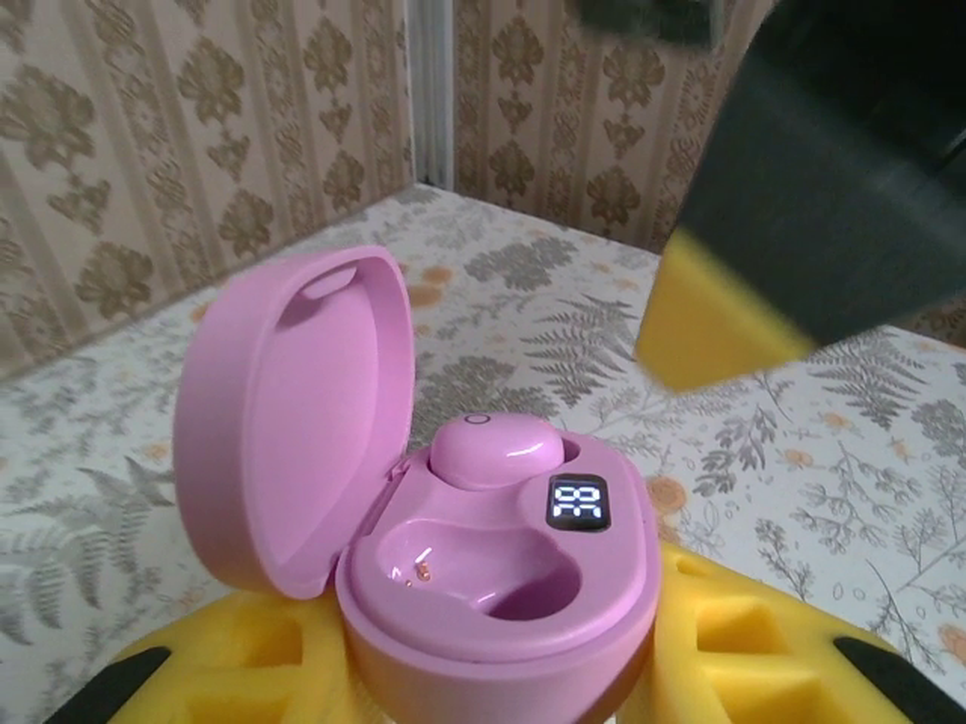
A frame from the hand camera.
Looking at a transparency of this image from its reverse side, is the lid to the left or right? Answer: right
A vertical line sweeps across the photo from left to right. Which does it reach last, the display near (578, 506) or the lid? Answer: the display
